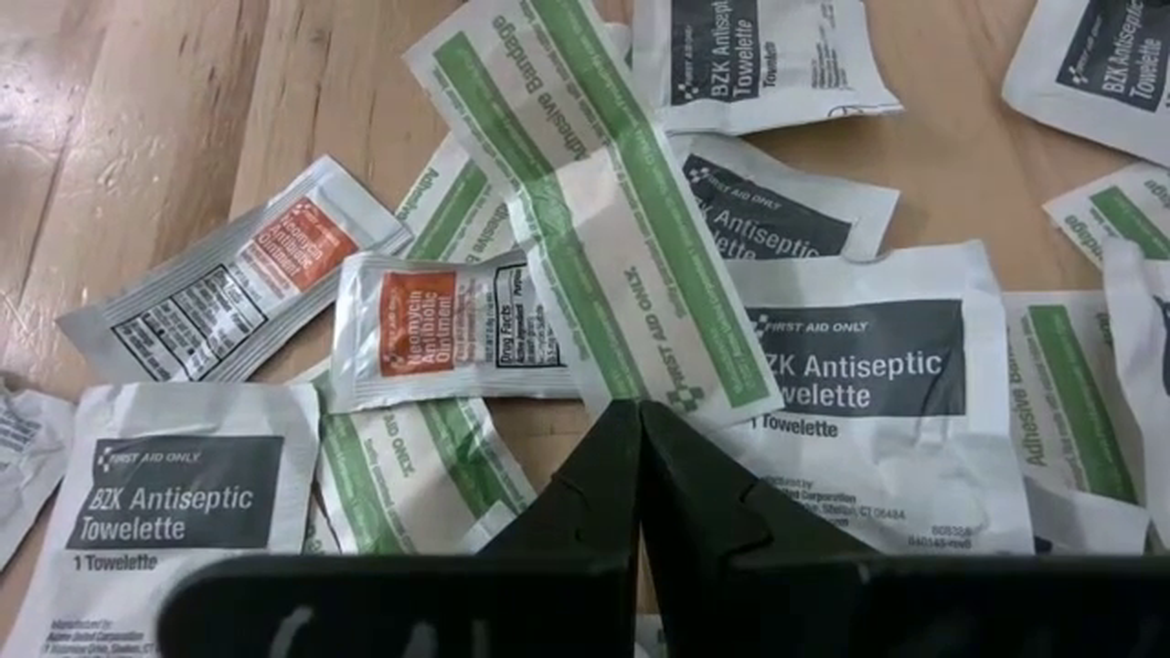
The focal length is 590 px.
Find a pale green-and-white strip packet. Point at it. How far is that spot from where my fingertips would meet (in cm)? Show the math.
Where the fingertips would meet: pixel (643, 437), depth ≈ 11.0 cm
Pale green-and-white strip packet: pixel (518, 66), depth ≈ 10.5 cm
Ahead = object depth - fingertip depth = 10.5 - 11.0 = -0.5 cm
Right of the fingertips ≈ -2.3 cm
Down from the fingertips ≈ -6.7 cm
Straight-line distance = √(ahead² + right² + down²) = √((-0.5)² + (-2.3)² + (-6.7)²) = 7.1 cm
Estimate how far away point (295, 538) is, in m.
0.10
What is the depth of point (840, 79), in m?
0.13
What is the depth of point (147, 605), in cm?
10.3
